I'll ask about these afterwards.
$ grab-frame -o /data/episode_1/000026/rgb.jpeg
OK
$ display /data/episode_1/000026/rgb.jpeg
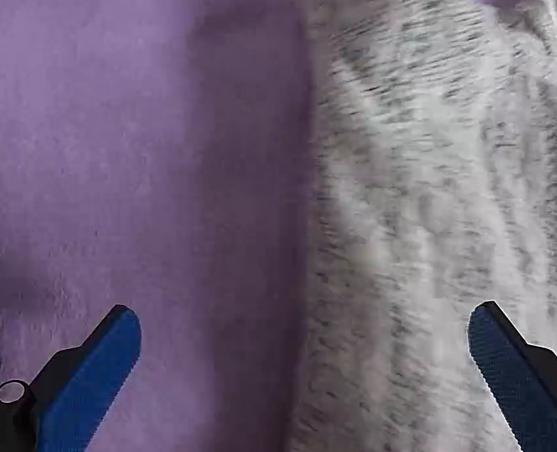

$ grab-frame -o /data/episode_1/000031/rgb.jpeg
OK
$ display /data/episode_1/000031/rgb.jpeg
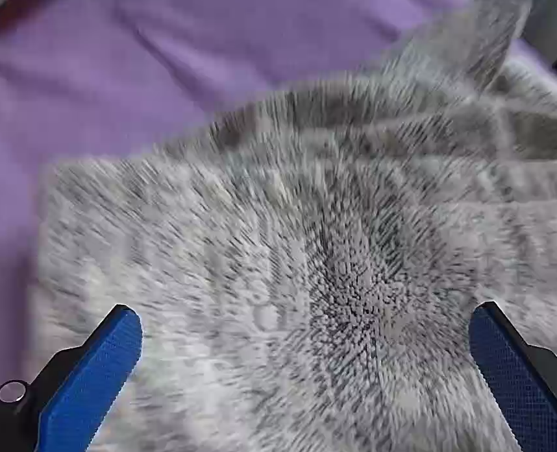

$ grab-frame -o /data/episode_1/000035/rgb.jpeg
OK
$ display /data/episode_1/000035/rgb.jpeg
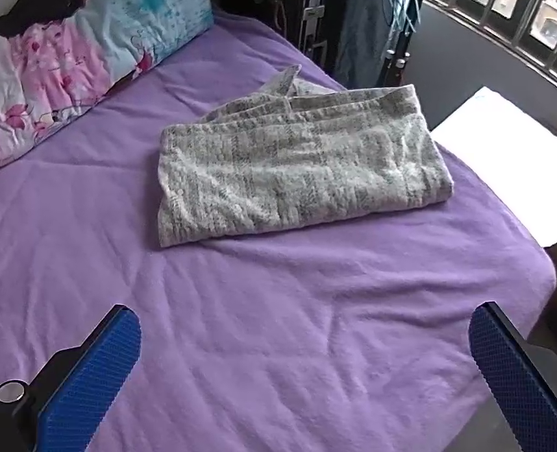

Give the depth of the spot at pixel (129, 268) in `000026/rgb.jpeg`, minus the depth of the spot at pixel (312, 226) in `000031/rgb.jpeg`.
-64 mm.
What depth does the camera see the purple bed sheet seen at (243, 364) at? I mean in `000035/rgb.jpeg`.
604 mm.
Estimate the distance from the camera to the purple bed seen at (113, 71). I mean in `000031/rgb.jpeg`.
305 mm.
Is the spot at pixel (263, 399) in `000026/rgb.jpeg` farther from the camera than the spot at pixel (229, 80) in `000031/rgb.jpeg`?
No.
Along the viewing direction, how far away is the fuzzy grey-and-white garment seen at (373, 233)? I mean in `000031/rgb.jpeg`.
207 mm.
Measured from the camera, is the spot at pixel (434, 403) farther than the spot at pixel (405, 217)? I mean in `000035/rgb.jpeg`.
No.
